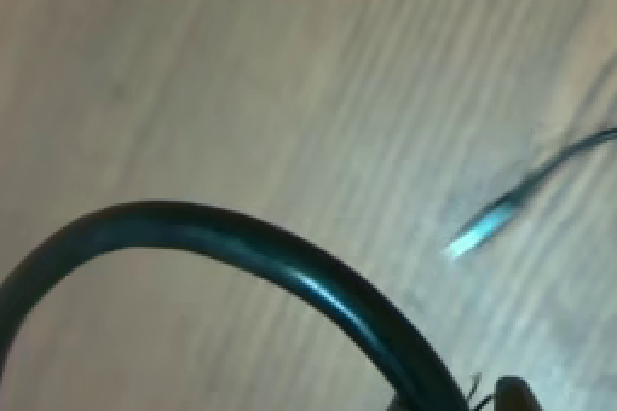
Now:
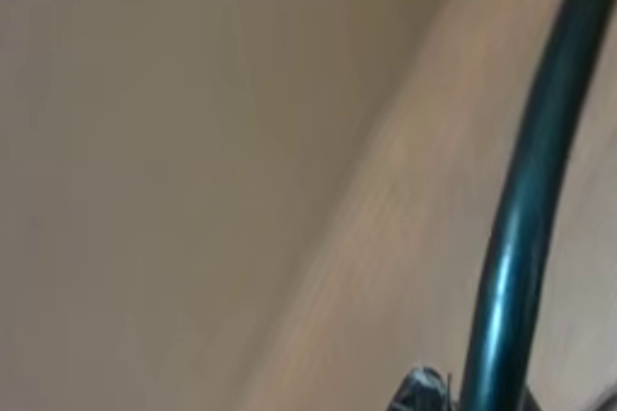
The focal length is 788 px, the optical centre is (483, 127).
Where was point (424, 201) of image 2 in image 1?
[9, 41]
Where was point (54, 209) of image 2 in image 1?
out of view
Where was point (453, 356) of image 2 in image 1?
[61, 211]
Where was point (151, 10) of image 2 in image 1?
out of view
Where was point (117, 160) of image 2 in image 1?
out of view
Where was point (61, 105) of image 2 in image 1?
out of view
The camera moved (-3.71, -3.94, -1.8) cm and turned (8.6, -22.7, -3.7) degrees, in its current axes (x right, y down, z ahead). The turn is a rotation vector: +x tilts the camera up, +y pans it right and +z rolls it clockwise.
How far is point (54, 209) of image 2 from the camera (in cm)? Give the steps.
Match in image 1: out of view, so can't triangulate
Estimated depth ≈ 43.2 cm
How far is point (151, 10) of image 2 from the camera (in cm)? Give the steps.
Match in image 1: out of view, so can't triangulate
Estimated depth ≈ 44.1 cm
